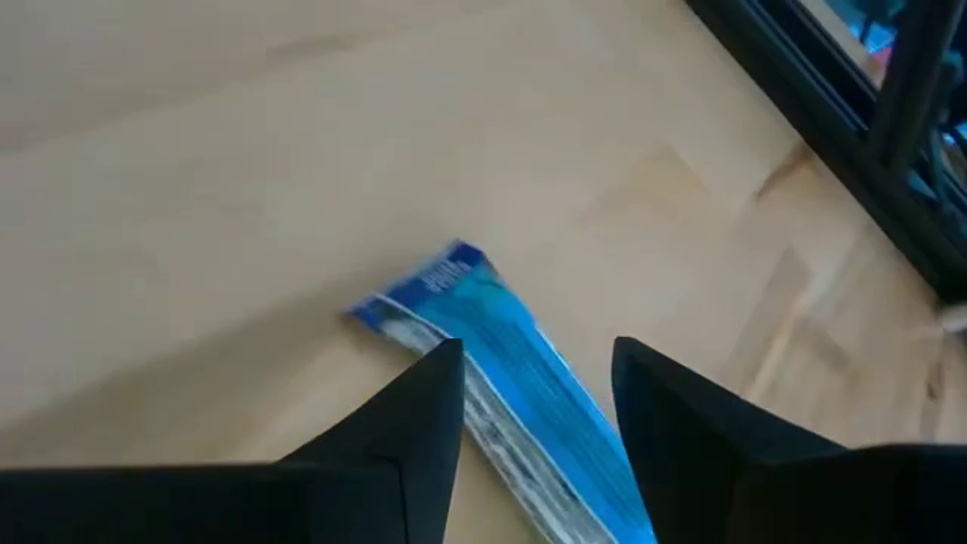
What move in the plane at right angles to the fingers makes the tool tip face the Chewy bar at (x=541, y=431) head-on?
The move is 0.002 metres right and 0.026 metres down.

How far does the hand need to go straight ahead to be even with the Chewy bar?
It's 0.008 metres.

